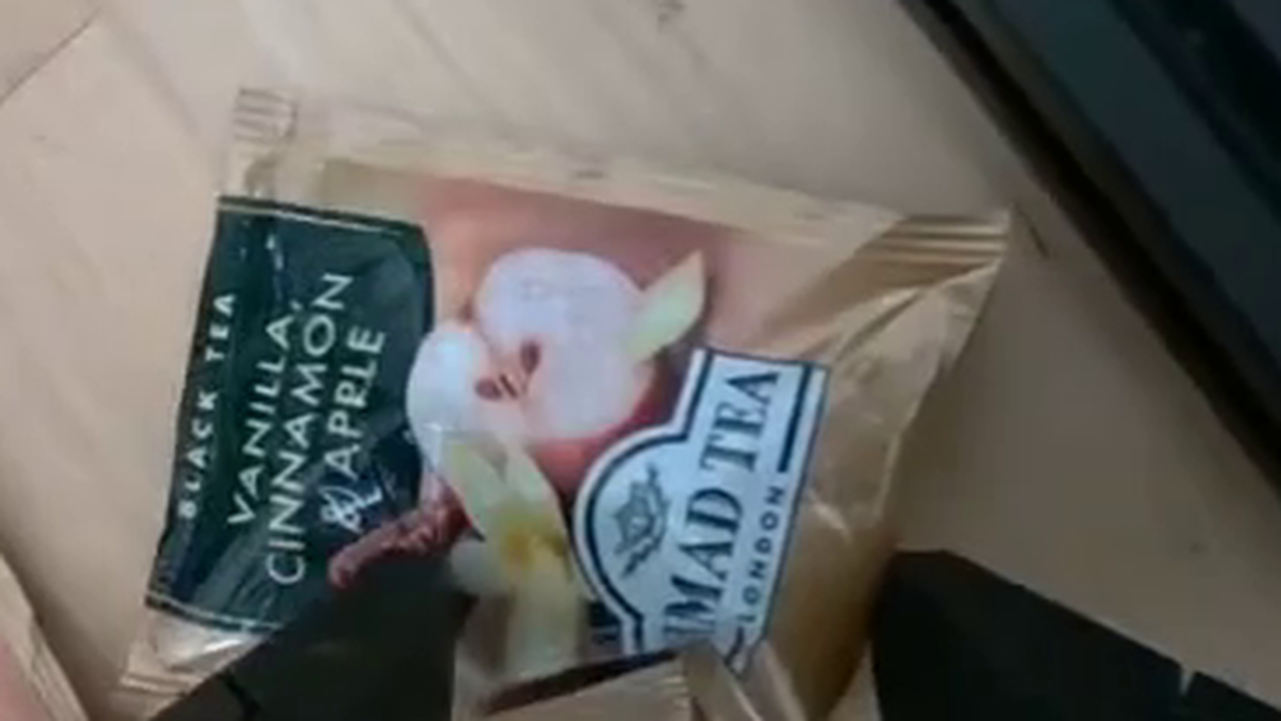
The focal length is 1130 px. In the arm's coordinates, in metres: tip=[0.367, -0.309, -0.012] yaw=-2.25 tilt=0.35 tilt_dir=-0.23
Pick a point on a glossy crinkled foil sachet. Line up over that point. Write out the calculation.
Glossy crinkled foil sachet: at (551, 460)
Going straight down, the gripper lands at: (665, 571)
Gap right in the picture ~ -0.008 m
Gap up in the picture ~ 0.013 m
Picture right, in the arm's axes = (cos(yaw), sin(yaw)) = (cos(-2.25), sin(-2.25)) = (-0.628, -0.778)
Picture up, in the arm's axes = (-sin(yaw), cos(yaw)) = (0.778, -0.628)
Move = gap right * picture right + gap up * picture up = -0.008 * (-0.628, -0.778) + 0.013 * (0.778, -0.628) = (0.015, -0.002) m
Target = tip + move = (0.367, -0.309) + (0.015, -0.002) = (0.382, -0.311) m
Length of the move = sqrt(0.015**2 + (-0.002)**2) = 0.015 m
Lined up before moving (within 0.02 m)? 0.015 < 0.02, so yes
